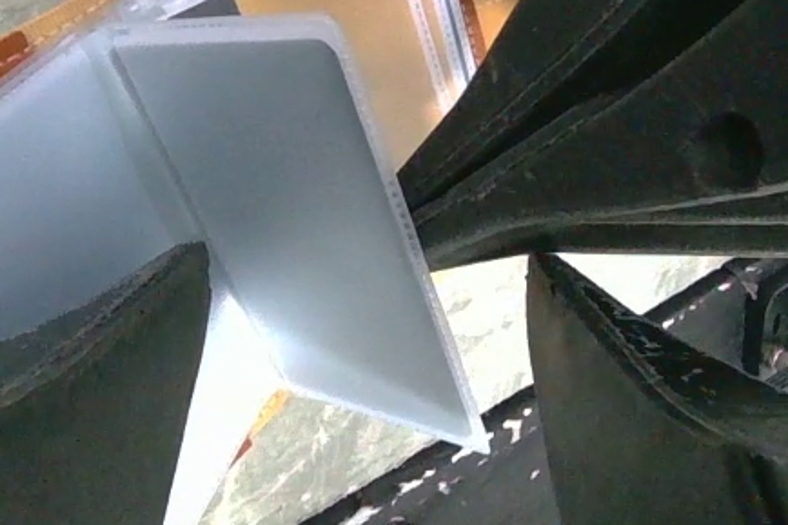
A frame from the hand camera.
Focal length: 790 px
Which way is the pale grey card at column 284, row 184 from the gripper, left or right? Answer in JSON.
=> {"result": "left"}
